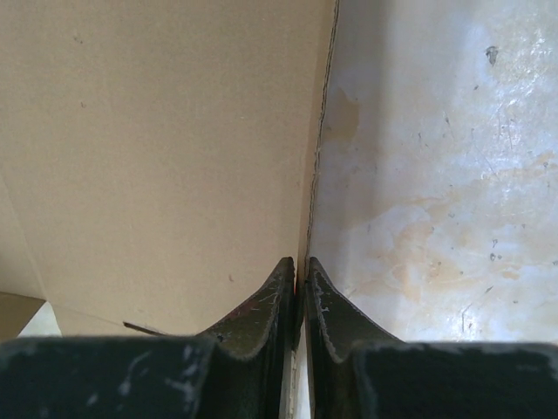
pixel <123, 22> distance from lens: 15.8 centimeters
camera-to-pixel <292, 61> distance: 14.4 centimeters
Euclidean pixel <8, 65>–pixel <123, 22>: 7.0 centimeters
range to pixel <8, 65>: 18.6 centimeters
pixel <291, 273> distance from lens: 12.4 centimeters
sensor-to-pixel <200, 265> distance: 20.8 centimeters
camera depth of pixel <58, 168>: 20.7 centimeters
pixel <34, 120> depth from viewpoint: 19.7 centimeters
